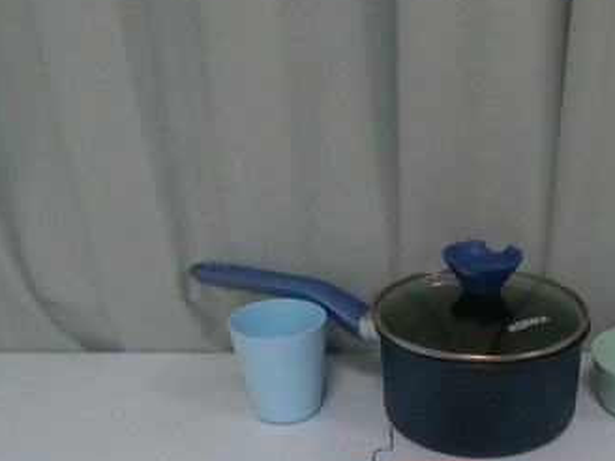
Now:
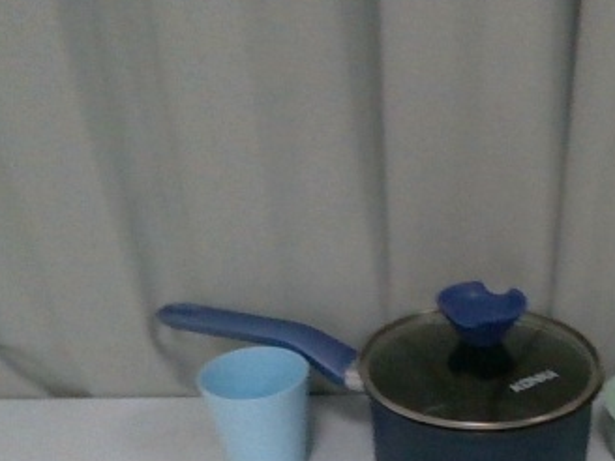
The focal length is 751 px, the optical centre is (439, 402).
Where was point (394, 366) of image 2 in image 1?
[403, 312]
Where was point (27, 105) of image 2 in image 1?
[84, 77]
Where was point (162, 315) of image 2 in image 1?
[194, 272]
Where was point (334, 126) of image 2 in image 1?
[354, 100]
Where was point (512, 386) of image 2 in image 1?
[509, 328]
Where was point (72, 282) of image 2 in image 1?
[114, 240]
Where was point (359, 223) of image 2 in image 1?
[373, 190]
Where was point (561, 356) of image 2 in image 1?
[553, 307]
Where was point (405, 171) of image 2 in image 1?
[416, 142]
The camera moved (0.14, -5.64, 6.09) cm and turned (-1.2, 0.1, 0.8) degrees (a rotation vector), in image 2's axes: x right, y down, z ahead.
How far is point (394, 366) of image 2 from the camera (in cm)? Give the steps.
Same point in image 1: (403, 312)
Lens distortion: small
Without the rotation = (403, 312) rotated by (1.2, -0.1, -0.8) degrees = (400, 297)
Disparity in y = 297 − 366 = -69 px
Pixels from centre = 297 − 402 = -105 px
Depth = (focal length × move down − pixels from centre × move ahead) ÷ disparity = (751 × (-5.64) − (-105) × 6.09) ÷ (-69) = (-4235.64 − (-639.45)) ÷ (-69) = -3596.19 ÷ (-69) = 52.1 cm
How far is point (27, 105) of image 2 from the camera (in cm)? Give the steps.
Same point in image 1: (84, 77)
Lens distortion: too large to triangulate
Estimated depth ≈ 48.9 cm
